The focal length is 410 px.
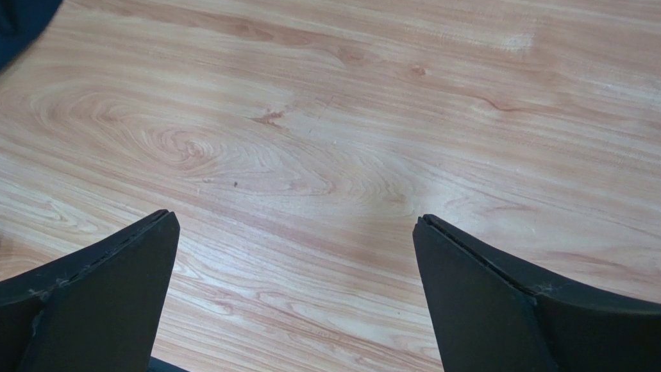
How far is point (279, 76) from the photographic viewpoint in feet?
1.004

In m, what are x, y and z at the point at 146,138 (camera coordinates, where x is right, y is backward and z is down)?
(-0.147, -0.319, -0.038)

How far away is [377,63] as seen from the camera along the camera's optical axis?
29.8 centimetres

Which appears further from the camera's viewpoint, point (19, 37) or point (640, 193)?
point (19, 37)

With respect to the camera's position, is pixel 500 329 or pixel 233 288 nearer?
pixel 500 329

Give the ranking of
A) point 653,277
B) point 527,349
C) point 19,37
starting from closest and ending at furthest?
point 527,349 < point 653,277 < point 19,37

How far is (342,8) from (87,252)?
259mm

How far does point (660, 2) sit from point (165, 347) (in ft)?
1.374

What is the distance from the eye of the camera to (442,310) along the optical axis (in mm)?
124

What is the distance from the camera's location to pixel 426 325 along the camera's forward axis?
293 millimetres

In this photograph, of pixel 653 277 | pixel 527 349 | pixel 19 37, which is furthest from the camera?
pixel 19 37

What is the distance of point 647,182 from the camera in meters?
0.278

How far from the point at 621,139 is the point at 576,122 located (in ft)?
0.093

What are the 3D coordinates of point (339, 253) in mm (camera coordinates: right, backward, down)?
(6, -300, 48)

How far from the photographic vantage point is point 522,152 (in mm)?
286

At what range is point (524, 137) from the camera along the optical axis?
0.939 feet

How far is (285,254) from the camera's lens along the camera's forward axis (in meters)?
0.305

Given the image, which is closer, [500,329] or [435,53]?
[500,329]

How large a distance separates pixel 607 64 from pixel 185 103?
0.296 meters

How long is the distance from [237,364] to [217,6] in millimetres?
276

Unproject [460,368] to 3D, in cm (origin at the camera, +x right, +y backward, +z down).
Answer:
(3.3, -11.1, 4.7)

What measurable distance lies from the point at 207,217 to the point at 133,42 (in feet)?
0.512

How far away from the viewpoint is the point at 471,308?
0.103 metres
